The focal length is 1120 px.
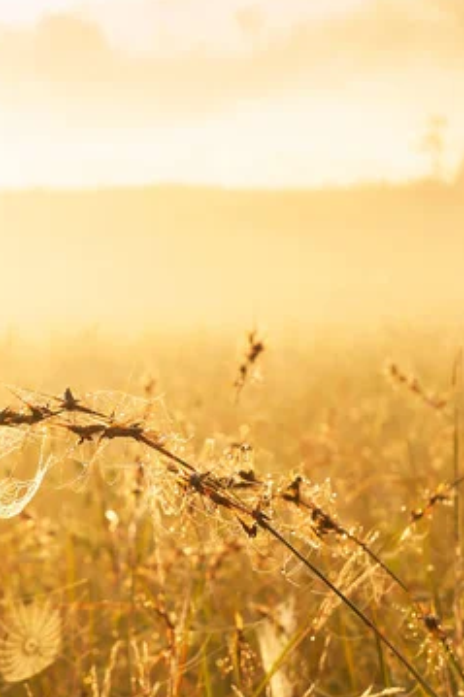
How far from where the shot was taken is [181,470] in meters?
1.02

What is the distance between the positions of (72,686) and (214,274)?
136ft

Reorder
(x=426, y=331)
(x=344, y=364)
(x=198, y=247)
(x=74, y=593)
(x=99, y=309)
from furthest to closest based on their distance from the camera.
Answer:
1. (x=198, y=247)
2. (x=99, y=309)
3. (x=426, y=331)
4. (x=344, y=364)
5. (x=74, y=593)

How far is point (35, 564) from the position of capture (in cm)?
403

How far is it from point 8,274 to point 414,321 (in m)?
25.0

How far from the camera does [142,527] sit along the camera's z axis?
3361 mm

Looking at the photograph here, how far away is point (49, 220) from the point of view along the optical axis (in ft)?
171

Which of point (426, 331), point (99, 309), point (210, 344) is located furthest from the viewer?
point (99, 309)

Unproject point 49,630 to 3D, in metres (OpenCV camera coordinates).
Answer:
(-0.43, 0.67, 2.67)

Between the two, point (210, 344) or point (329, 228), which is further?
point (329, 228)

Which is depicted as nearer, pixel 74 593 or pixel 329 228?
pixel 74 593

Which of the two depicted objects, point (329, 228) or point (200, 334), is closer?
point (200, 334)

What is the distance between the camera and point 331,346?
47.9 feet

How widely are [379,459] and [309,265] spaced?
4076 cm

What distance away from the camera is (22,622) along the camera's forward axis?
2.88 metres

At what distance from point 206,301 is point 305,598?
3114 cm

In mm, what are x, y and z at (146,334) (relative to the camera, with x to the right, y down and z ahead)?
(-1296, -208, 16925)

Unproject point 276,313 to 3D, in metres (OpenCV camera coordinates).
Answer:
(1.06, -0.84, 26.63)

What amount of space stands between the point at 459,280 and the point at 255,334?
40312 millimetres

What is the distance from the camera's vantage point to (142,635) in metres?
2.93

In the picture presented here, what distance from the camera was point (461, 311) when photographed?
25.1m

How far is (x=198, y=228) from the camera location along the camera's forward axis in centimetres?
5277

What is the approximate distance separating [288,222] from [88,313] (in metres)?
28.2
